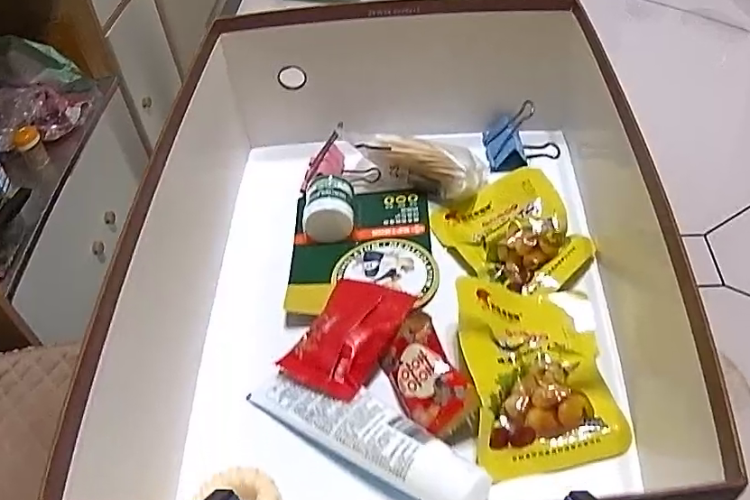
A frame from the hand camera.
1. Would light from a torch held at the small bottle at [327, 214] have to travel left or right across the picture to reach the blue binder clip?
Right.
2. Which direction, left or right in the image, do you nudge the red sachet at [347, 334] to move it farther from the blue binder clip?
Left.
